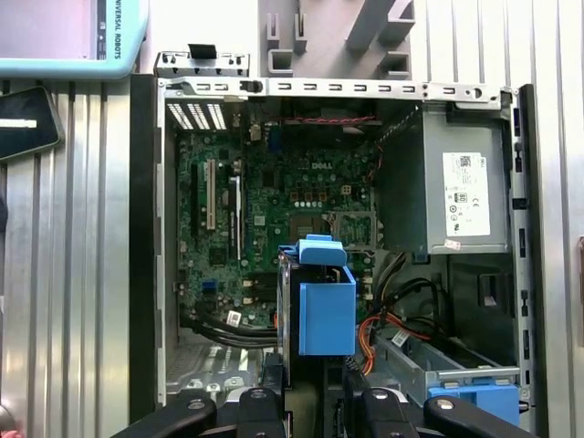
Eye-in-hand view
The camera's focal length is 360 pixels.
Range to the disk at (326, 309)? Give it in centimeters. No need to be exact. 12 centimeters.
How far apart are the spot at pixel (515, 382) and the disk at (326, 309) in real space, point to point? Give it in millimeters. 303 millimeters.
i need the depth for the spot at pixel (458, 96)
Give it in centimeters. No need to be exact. 32 centimeters.
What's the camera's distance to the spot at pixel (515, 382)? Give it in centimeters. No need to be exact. 33 centimeters.
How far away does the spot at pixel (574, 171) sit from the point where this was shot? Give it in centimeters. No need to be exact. 51 centimeters.
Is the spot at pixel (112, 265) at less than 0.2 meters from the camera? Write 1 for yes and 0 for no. 0
